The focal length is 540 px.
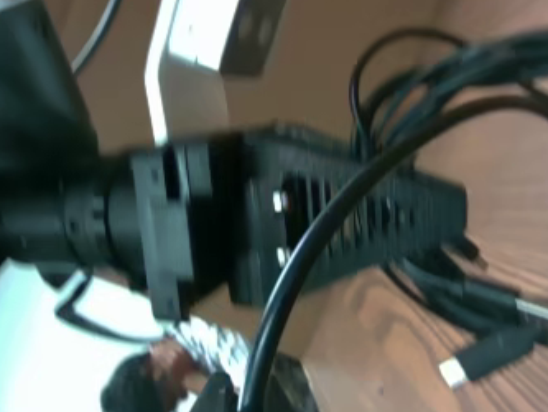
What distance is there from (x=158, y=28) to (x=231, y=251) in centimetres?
8.4

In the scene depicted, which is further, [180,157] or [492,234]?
[492,234]

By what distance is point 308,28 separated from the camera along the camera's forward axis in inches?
36.30

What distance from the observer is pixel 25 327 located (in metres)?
2.244

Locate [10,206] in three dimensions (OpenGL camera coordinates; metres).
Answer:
(-0.117, 0.000, -0.230)

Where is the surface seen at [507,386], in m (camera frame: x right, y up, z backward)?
(0.159, -0.123, -0.372)

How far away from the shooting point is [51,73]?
211mm

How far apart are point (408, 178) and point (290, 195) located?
0.041m

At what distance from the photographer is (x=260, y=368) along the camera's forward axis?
0.278ft

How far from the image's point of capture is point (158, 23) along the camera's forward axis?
0.187 m

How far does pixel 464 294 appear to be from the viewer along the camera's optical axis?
192 millimetres

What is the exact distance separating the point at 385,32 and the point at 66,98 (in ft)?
2.626

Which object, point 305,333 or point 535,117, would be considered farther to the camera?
point 305,333

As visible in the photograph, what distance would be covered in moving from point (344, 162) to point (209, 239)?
54 mm

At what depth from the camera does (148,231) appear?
181mm

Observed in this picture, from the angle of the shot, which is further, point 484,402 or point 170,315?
point 484,402

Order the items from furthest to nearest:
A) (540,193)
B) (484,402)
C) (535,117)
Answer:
(535,117)
(540,193)
(484,402)

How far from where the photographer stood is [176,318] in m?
0.183

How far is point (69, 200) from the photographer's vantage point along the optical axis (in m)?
0.220

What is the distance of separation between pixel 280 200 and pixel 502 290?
0.082 metres

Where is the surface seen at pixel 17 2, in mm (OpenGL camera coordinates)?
(-98, 77, -196)

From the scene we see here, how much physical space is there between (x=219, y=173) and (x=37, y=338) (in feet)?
7.779

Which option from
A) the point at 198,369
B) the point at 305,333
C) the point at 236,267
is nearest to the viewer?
the point at 236,267
